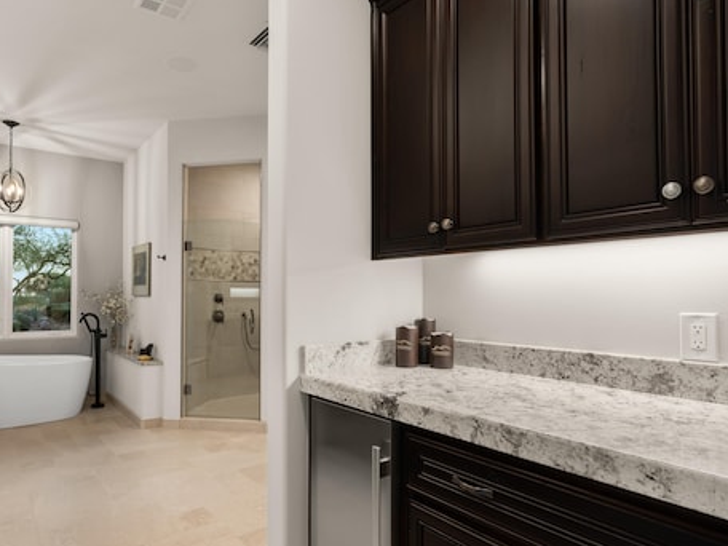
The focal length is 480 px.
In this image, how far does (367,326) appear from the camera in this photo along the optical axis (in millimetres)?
1947

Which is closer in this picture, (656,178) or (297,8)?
(656,178)

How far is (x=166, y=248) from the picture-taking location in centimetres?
437

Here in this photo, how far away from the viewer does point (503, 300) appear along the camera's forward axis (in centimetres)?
192

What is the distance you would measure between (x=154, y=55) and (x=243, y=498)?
121 inches

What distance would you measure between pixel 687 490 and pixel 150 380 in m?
4.26

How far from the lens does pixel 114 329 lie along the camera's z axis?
5.39 m

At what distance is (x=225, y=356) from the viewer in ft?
14.7

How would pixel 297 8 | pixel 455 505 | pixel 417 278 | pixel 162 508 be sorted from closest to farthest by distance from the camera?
pixel 455 505, pixel 297 8, pixel 417 278, pixel 162 508

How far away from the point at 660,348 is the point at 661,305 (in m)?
0.13

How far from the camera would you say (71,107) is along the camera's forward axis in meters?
3.97

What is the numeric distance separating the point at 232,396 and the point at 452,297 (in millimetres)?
3077

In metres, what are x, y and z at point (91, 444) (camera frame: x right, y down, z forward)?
(-2.27, 1.43, 3.67)

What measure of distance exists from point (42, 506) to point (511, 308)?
9.22 ft

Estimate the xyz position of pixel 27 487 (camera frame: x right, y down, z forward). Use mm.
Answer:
(-2166, 1385, 2782)

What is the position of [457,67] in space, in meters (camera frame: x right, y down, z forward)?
(0.31, -0.70, 1.69)

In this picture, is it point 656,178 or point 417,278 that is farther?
point 417,278

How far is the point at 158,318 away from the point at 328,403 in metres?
3.38

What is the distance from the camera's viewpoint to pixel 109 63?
3.28 metres

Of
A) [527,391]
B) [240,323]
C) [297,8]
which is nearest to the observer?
[527,391]

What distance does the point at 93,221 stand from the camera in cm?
538

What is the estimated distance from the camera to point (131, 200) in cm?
532
